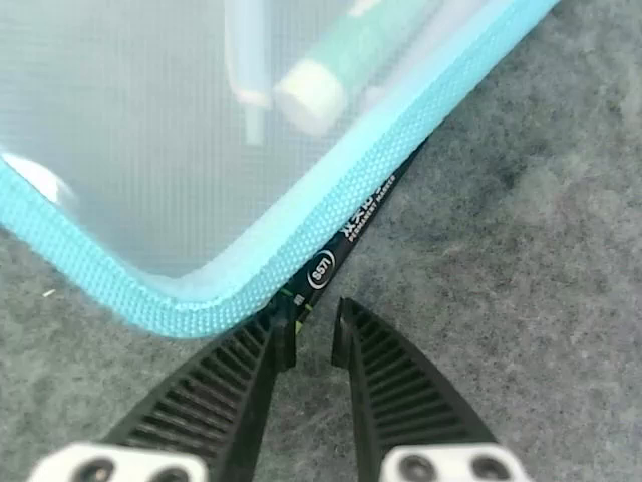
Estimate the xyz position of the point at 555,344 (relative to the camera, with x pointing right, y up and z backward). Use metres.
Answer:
(0.074, -0.034, -0.148)

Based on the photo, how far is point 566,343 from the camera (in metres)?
0.149

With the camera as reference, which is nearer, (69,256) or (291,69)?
(69,256)

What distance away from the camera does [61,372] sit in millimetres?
126

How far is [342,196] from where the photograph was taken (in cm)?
12.1

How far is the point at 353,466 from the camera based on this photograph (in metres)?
0.137

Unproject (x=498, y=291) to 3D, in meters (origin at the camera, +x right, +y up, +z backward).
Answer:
(0.055, -0.016, -0.147)

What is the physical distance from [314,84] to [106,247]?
0.080m

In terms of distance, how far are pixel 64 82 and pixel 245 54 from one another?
0.053 m

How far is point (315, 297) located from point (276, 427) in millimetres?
40

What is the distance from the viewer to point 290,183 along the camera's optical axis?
5.56 inches

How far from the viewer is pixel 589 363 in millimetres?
150

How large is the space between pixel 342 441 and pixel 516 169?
0.340ft

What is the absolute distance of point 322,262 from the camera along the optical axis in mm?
138

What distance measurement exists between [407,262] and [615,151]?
0.279ft

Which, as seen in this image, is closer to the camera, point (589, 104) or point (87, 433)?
point (87, 433)

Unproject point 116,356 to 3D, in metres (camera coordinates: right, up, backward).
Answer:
(-0.060, -0.033, -0.129)

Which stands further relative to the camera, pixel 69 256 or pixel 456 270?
pixel 456 270

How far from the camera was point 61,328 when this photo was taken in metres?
0.127

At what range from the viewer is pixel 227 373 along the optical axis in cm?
9.5

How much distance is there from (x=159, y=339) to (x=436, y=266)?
0.087 m
